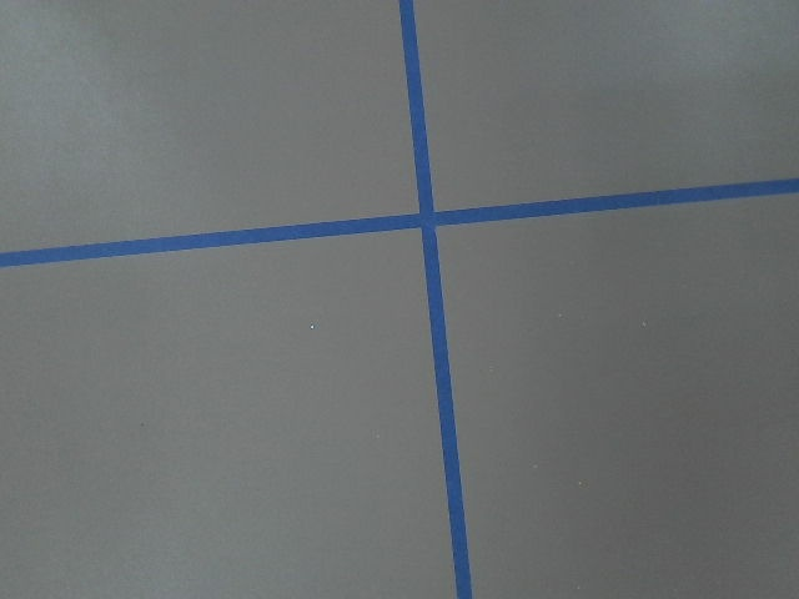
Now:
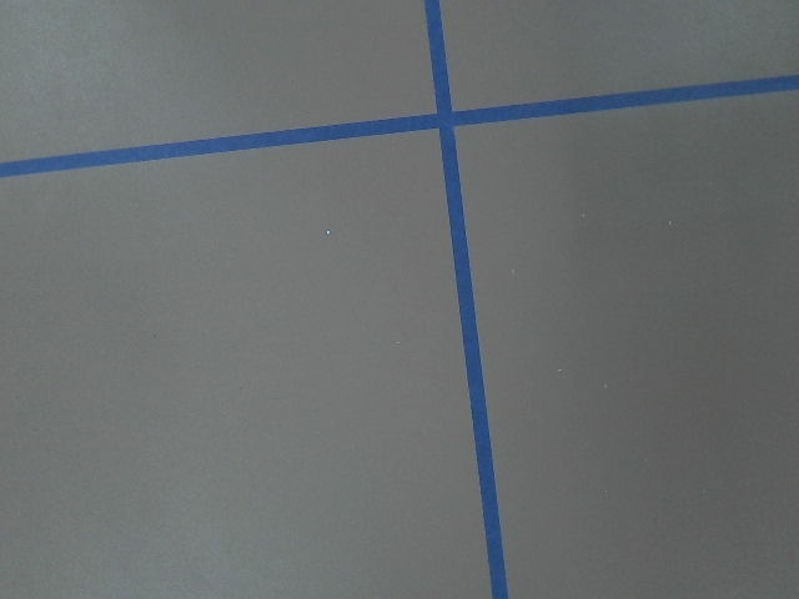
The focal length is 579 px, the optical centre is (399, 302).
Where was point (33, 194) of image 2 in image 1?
[30, 283]
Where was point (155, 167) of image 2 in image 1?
[147, 260]
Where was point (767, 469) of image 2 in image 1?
[739, 570]
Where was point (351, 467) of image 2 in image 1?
[329, 558]
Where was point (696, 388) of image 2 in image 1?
[669, 488]
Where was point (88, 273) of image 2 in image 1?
[80, 362]
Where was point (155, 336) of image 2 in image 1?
[142, 424]
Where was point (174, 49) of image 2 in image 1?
[168, 147]
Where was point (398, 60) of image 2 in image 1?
[383, 161]
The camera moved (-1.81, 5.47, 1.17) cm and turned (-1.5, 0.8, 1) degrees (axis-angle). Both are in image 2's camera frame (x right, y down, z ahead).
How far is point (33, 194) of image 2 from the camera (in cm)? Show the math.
Match in image 1: (30, 283)
Lens distortion: small
Corrected for the turn = (30, 283) rotated by (1.5, -0.8, -1) degrees = (18, 274)
Disparity in y = 274 - 194 = 80 px
Pixels from centre = 274 - 302 = -28 px
Depth = (focal length * move down - pixels from centre * move ahead) / disparity = (579 * 5.47 - (-28) * 1.17) / 80 = (3167.13 - (-32.76)) / 80 = 3199.89 / 80 = 40.0 cm
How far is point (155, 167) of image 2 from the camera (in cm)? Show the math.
Match in image 1: (147, 260)
Lens distortion: small
Corrected for the turn = (147, 260) rotated by (1.5, -0.8, -1) degrees = (136, 249)
Disparity in y = 249 - 167 = 82 px
Pixels from centre = 249 - 302 = -53 px
Depth = (focal length * move down - pixels from centre * move ahead) / disparity = (579 * 5.47 - (-53) * 1.17) / 82 = (3167.13 - (-62.01)) / 82 = 3229.14 / 82 = 39.4 cm
